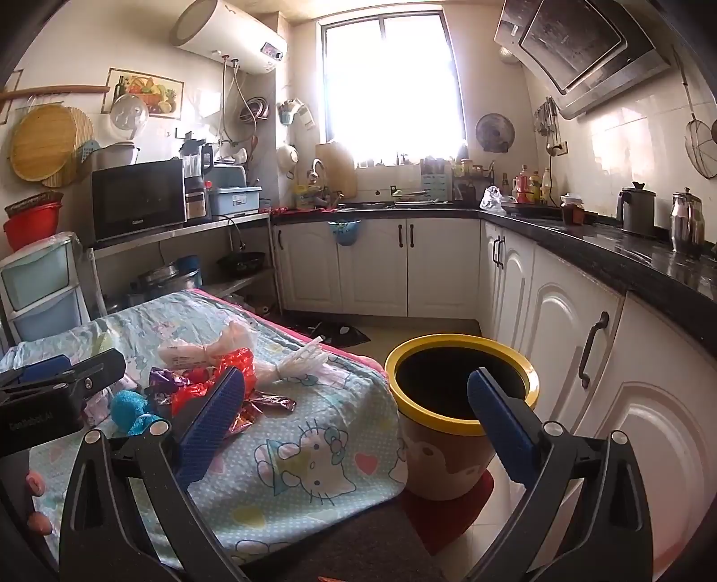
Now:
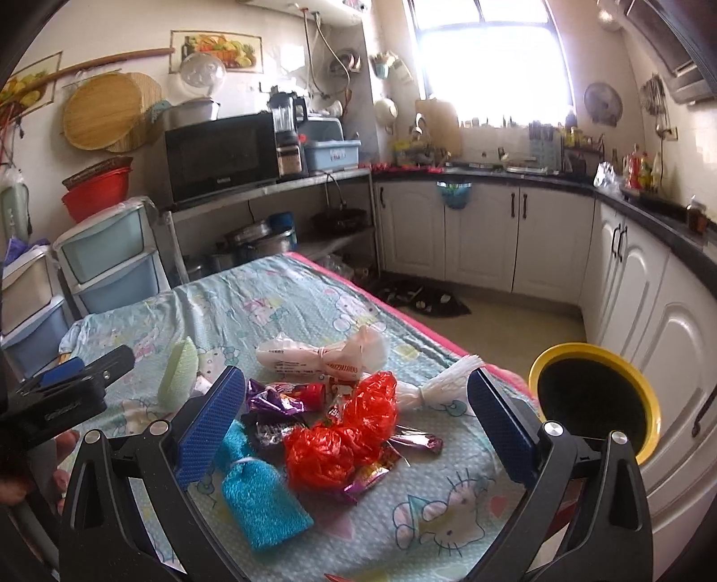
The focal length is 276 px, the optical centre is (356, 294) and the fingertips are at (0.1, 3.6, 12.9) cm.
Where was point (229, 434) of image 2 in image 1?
[131, 398]
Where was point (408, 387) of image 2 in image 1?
[267, 364]
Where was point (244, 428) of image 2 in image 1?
[146, 396]
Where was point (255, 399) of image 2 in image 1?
[153, 375]
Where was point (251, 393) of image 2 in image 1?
[151, 373]
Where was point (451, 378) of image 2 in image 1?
[299, 353]
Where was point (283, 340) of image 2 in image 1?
[178, 341]
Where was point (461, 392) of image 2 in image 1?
[309, 365]
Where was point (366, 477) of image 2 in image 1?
[232, 426]
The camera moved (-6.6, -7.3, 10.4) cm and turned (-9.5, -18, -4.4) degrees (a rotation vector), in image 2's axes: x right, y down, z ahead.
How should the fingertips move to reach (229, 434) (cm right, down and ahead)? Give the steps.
In image 1: (131, 398)
Lens distortion: large, but it mostly cancels out here
With the camera's turn undone = (131, 398) rotated by (9.5, 18, 4.4) degrees = (250, 325)
Disparity in y = 325 - 434 = -109 px
Pixels from centre = 325 - 294 = 31 px
Depth = (focal length * move down - pixels from centre * move ahead) / disparity = (276 * (-7.3) - 31 * 10.4) / (-109) = (-2014.8 - 322.4) / (-109) = -2337.2 / (-109) = 21.4 cm
Right of the camera ~ -11.9 cm
Down from the camera ~ 13.2 cm
From the fingertips = (right, down, depth) - fingertips = (-11.9, 13.2, 21.4) - (0.1, 3.6, 12.9) = (-12.0, 9.6, 8.5) cm
If I closed now, would that point be between the fingertips? no
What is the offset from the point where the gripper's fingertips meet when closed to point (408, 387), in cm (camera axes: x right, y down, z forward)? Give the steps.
In image 1: (267, 364)
Lens distortion: small
With the camera's turn undone = (267, 364) rotated by (9.5, 18, 4.4) degrees = (355, 311)
Disparity in y = 311 - 387 = -76 px
Pixels from centre = 311 - 294 = 17 px
Depth = (focal length * move down - pixels from centre * move ahead) / disparity = (276 * (-7.3) - 17 * 10.4) / (-76) = (-2014.8 - 176.8) / (-76) = -2191.6 / (-76) = 28.8 cm
Right of the camera ~ 5.8 cm
Down from the camera ~ 10.4 cm
From the fingertips = (right, down, depth) - fingertips = (5.8, 10.4, 28.8) - (0.1, 3.6, 12.9) = (5.7, 6.8, 15.9) cm
If I closed now, would that point be between the fingertips? no
